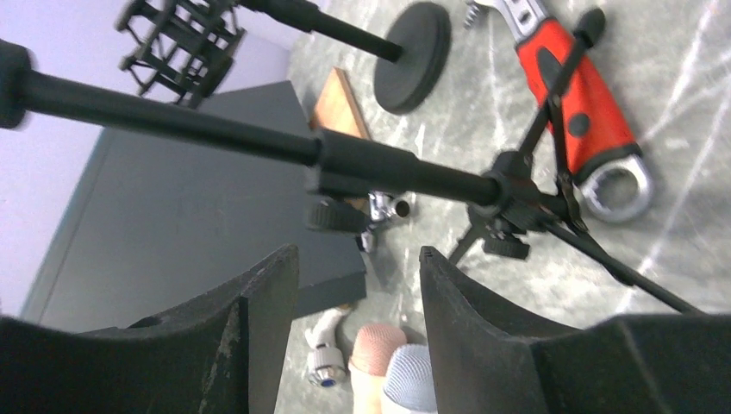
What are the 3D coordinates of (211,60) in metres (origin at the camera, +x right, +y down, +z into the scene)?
(-0.103, -0.092, 0.237)

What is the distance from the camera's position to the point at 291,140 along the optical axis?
12.8cm

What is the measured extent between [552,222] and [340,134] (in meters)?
0.104

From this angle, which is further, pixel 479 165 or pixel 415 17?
pixel 415 17

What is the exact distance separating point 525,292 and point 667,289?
0.075m

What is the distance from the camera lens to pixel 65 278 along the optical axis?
0.337 m

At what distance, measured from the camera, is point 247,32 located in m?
0.800

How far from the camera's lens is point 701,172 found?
16.3 centimetres

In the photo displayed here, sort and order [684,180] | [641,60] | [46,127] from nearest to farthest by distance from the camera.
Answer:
[684,180]
[641,60]
[46,127]

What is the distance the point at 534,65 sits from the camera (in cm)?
23.1

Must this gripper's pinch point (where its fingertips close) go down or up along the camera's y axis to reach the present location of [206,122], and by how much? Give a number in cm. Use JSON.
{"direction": "up", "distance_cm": 4.4}

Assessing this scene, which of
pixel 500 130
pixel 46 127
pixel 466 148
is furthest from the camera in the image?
pixel 46 127

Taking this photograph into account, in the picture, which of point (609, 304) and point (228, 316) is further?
point (609, 304)

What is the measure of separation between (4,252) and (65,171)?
0.157 meters

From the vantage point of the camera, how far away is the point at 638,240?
0.180 meters

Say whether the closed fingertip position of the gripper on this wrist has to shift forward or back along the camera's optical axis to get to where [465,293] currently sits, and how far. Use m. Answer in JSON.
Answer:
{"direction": "back", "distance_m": 0.056}

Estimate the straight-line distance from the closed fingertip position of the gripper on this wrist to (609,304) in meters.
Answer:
0.135

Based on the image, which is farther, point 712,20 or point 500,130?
point 500,130

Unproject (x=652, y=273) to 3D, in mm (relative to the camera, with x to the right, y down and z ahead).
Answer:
(131, 32, 173)

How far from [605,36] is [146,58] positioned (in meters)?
0.309

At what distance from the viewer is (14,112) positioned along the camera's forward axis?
3.68 inches

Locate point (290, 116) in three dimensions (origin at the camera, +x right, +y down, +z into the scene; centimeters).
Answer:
(-12.0, -13.0, 54.4)

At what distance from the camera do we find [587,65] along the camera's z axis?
204mm

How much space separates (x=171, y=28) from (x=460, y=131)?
0.213 meters

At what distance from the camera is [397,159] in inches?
5.66

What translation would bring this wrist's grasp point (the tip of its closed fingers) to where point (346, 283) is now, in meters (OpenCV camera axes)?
(-0.018, 0.050, 0.183)

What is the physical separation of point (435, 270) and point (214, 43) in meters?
0.212
